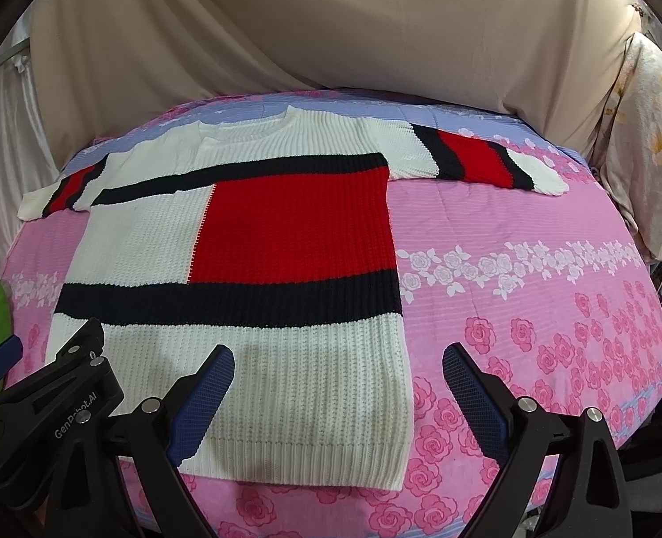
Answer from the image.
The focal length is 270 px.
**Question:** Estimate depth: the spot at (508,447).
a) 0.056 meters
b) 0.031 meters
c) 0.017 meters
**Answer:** a) 0.056 meters

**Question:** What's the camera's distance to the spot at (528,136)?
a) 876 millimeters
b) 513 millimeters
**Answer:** b) 513 millimeters

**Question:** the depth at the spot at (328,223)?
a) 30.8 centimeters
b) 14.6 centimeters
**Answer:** a) 30.8 centimeters

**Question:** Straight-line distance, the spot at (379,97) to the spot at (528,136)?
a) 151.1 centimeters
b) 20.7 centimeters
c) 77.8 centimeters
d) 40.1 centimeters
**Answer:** d) 40.1 centimeters

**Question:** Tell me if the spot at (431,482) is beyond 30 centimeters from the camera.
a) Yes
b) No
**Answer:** b) No

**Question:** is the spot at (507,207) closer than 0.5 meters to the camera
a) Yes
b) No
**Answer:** a) Yes

